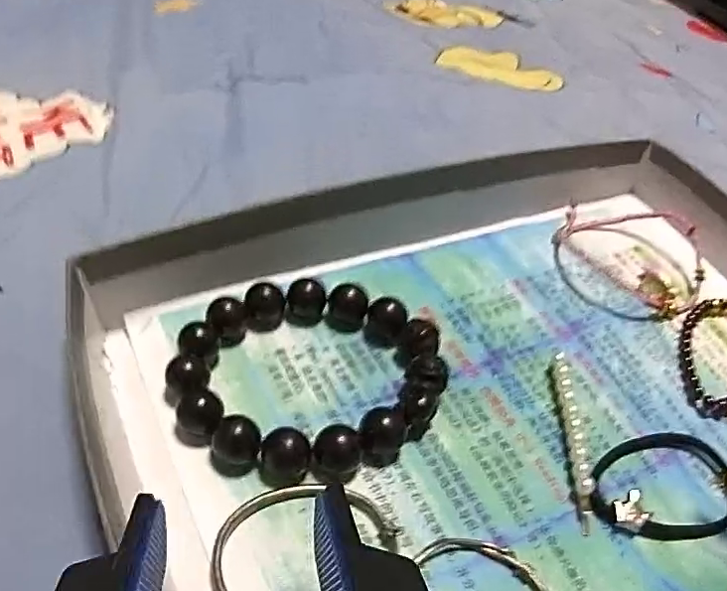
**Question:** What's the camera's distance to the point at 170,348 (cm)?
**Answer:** 19.7

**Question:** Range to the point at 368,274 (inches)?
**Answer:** 9.4

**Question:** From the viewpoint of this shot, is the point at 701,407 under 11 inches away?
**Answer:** Yes.

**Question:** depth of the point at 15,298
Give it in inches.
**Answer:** 8.0

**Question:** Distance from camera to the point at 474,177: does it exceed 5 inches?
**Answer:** Yes.

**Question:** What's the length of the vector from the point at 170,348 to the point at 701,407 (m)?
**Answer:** 0.202

